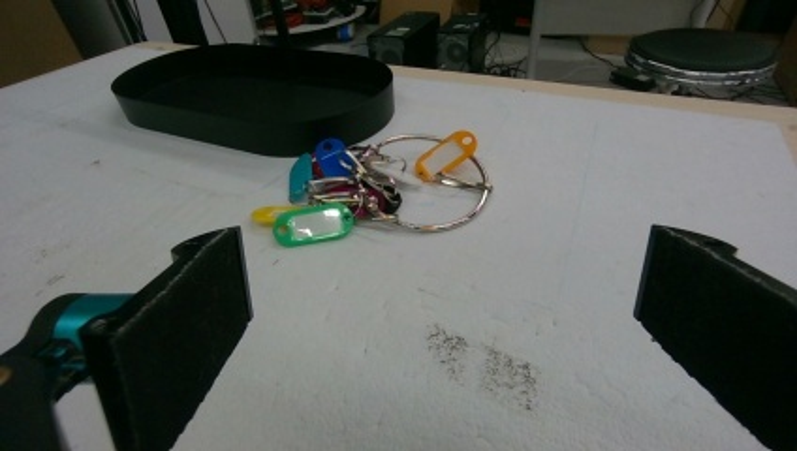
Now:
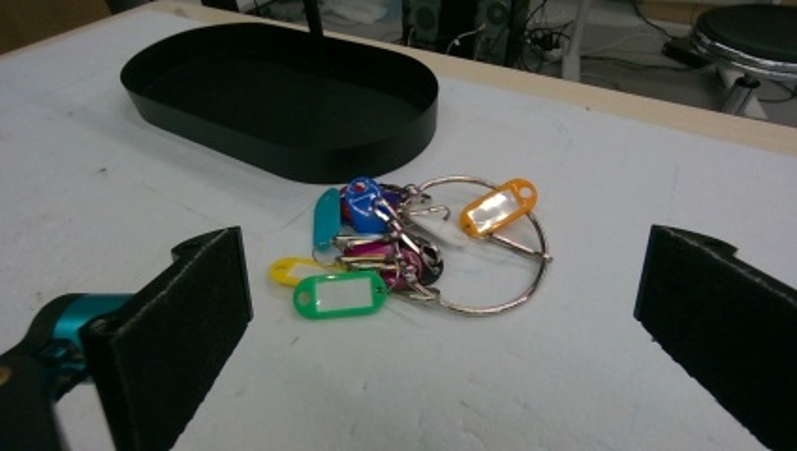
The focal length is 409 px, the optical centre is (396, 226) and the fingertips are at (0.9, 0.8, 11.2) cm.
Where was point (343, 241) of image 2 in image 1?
[313, 184]
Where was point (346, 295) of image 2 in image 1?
[319, 226]
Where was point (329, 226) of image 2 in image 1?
[302, 179]
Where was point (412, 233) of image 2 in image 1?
[373, 175]
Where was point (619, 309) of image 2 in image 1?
[550, 218]
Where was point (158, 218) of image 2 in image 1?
[150, 191]
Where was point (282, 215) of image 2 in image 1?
[262, 180]
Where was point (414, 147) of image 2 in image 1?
[375, 123]
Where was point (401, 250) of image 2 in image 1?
[365, 189]
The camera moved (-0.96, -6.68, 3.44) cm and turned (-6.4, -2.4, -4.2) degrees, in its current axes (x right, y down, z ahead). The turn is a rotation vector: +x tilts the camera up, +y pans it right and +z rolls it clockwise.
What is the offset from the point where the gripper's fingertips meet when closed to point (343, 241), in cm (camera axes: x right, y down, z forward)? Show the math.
Match in image 1: (313, 184)
Lens distortion: small
Without the rotation = (313, 184) rotated by (6.4, 2.4, 4.2) degrees = (334, 132)
Disparity in y = 132 - 241 = -109 px
Pixels from centre = 132 - 226 = -94 px
Depth = (focal length * move down - pixels from centre * move ahead) / disparity = (409 * (-6.68) - (-94) * 3.44) / (-109) = (-2732.12 - (-323.36)) / (-109) = -2408.76 / (-109) = 22.1 cm
Right of the camera = (x - centre x) * depth / focal length = (343 - 396) * 22.1 / 409 = -2.9 cm
Down from the camera = (y - centre y) * depth / focal length = (241 - 226) * 22.1 / 409 = 0.8 cm
Offset = (right, down, depth) - fingertips = (-2.9, 0.8, 22.1) - (0.9, 0.8, 11.2) = (-3.8, 0.0, 10.9) cm
Between the fingers? no
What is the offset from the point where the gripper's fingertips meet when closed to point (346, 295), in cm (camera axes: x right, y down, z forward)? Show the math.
Match in image 1: (319, 226)
Lens distortion: small
Without the rotation = (319, 226) rotated by (6.4, 2.4, 4.2) degrees = (338, 175)
Disparity in y = 175 - 295 = -120 px
Pixels from centre = 175 - 226 = -51 px
Depth = (focal length * move down - pixels from centre * move ahead) / disparity = (409 * (-6.68) - (-51) * 3.44) / (-120) = (-2732.12 - (-175.44)) / (-120) = -2556.68 / (-120) = 21.3 cm
Right of the camera = (x - centre x) * depth / focal length = (346 - 396) * 21.3 / 409 = -2.6 cm
Down from the camera = (y - centre y) * depth / focal length = (295 - 226) * 21.3 / 409 = 3.6 cm
Offset = (right, down, depth) - fingertips = (-2.6, 3.6, 21.3) - (0.9, 0.8, 11.2) = (-3.5, 2.8, 10.1) cm
Between the fingers? no
